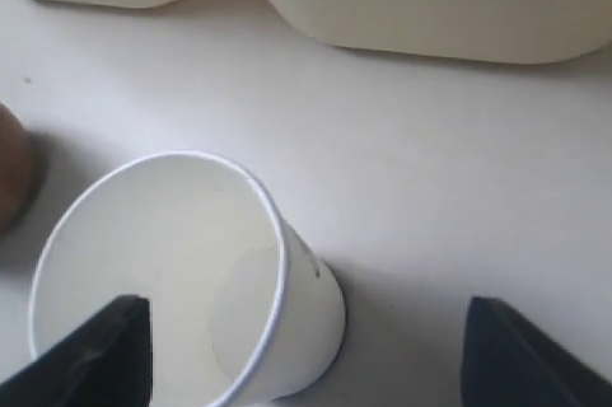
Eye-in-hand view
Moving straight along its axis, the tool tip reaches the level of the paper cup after 3 inches.
